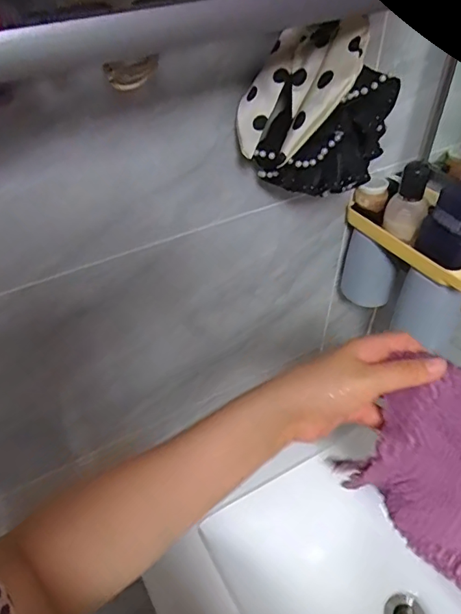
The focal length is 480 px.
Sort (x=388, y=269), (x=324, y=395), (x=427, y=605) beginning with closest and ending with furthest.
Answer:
(x=324, y=395) < (x=388, y=269) < (x=427, y=605)

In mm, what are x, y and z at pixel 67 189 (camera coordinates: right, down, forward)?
(-134, -97, 393)

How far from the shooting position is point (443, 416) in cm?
33.5

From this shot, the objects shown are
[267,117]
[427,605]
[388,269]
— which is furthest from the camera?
[427,605]

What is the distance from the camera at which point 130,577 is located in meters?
0.333

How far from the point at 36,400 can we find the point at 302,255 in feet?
1.165

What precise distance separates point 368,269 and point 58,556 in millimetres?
459

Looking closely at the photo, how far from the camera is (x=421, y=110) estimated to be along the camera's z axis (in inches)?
21.49

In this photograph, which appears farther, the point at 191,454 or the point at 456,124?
the point at 456,124

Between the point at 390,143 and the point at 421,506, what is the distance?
0.398m

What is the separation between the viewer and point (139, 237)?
17.69 inches

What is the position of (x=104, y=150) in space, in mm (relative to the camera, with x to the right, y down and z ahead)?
(-103, -127, 388)

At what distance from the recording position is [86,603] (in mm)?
322

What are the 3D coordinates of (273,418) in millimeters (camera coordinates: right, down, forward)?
(29, 75, 322)

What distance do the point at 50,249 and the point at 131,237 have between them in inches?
2.91

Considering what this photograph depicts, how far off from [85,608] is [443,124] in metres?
0.623

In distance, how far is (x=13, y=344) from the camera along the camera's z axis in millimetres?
461

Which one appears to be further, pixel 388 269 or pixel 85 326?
pixel 388 269

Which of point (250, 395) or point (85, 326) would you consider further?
point (85, 326)

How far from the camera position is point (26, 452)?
1.801ft

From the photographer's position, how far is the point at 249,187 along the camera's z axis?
0.487 meters

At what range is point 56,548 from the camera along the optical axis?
0.976 feet

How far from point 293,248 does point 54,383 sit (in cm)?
31.7
